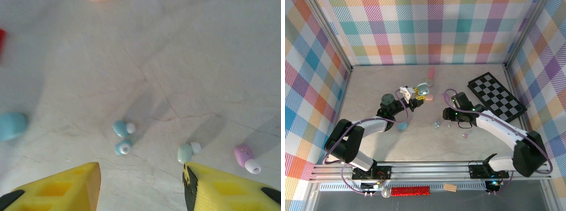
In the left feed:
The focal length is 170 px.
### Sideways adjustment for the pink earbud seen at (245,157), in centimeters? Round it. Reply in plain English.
The horizontal offset in the image from the tool tip to the pink earbud seen at (245,157) is 10 cm right.

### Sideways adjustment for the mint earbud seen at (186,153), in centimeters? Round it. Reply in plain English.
The horizontal offset in the image from the tool tip to the mint earbud seen at (186,153) is 5 cm right.

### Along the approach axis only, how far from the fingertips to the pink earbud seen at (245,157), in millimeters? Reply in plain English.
The along-axis distance from the fingertips to the pink earbud seen at (245,157) works out to 53 mm.

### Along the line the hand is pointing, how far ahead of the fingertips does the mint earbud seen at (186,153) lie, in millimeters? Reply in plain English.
Projected onto the approach axis, the distance from the fingertips to the mint earbud seen at (186,153) comes to 76 mm.

